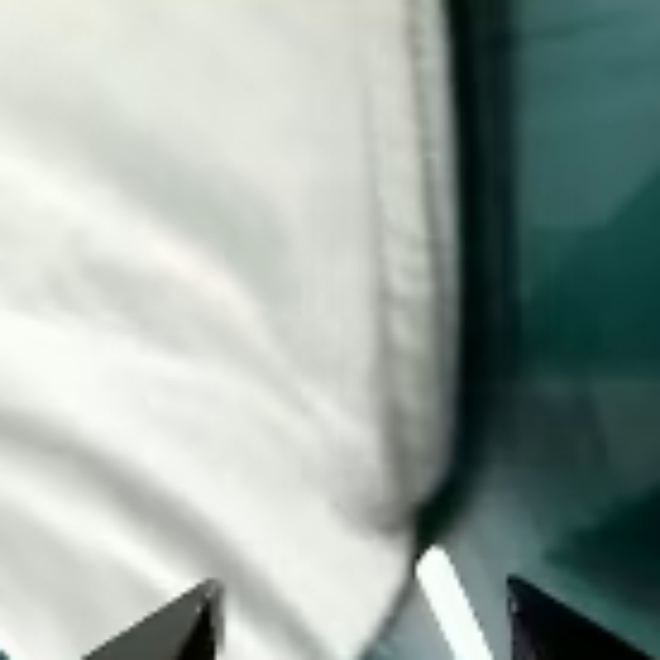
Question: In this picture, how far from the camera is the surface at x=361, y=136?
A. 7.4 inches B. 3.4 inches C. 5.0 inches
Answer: C

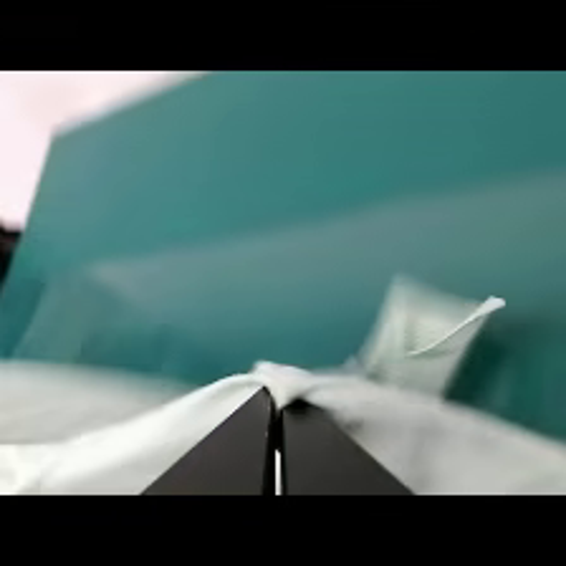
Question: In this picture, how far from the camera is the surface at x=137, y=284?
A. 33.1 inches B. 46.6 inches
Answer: A

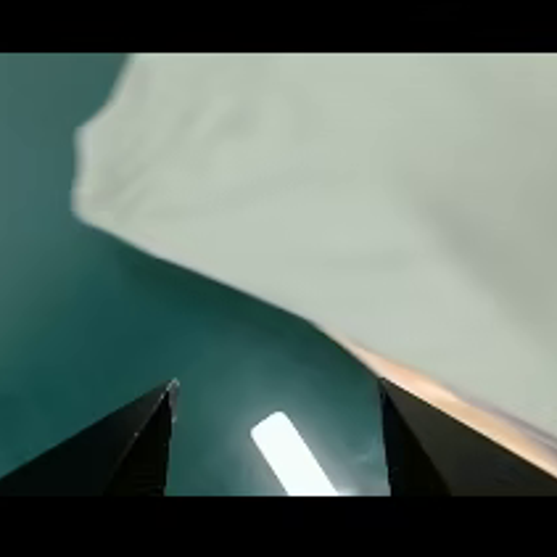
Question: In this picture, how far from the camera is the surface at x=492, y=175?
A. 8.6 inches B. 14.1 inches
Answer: B

